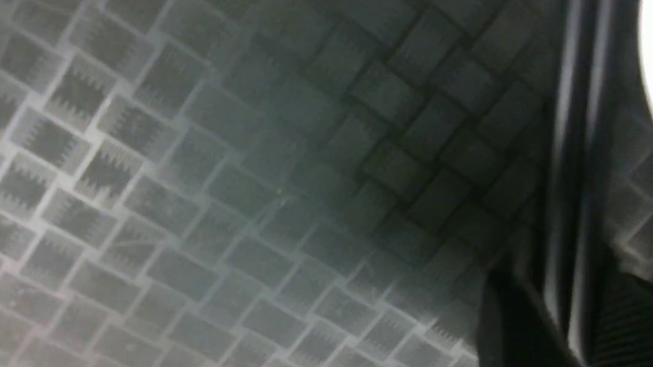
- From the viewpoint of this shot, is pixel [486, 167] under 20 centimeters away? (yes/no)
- yes
